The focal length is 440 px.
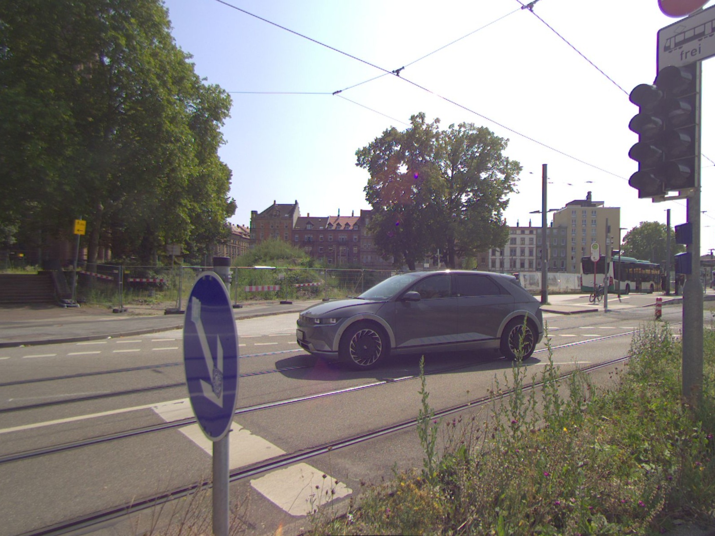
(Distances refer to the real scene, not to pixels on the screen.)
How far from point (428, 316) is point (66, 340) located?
807 cm

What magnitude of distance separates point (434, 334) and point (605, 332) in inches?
268

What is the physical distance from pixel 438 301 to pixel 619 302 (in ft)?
66.6

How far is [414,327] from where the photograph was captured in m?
7.16

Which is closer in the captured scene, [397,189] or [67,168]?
[67,168]

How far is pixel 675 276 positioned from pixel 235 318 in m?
39.4

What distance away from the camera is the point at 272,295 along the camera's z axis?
30065mm

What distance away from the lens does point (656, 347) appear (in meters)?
5.50

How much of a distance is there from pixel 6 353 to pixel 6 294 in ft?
52.1

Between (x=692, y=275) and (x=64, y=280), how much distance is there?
4863 centimetres

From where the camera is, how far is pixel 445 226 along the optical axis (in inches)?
2223

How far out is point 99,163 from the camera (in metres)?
25.7

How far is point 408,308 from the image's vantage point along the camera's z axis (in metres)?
7.17

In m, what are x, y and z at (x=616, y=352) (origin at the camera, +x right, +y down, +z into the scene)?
(5.04, 1.58, 8.33)

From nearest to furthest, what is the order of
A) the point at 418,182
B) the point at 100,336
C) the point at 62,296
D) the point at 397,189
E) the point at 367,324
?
the point at 367,324 < the point at 100,336 < the point at 62,296 < the point at 418,182 < the point at 397,189

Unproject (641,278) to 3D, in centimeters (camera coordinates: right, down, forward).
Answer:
(2570, 95, 3860)

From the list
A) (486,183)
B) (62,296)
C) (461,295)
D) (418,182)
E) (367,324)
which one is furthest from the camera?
(486,183)

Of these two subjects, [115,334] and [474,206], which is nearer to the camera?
[115,334]

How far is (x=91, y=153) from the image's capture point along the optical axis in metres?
25.1

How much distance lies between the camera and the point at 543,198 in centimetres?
2304

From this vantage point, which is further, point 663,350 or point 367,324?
point 367,324

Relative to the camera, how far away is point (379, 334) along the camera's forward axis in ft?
22.7

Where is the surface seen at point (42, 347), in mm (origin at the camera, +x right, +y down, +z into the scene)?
(-6101, 1490, 8832)
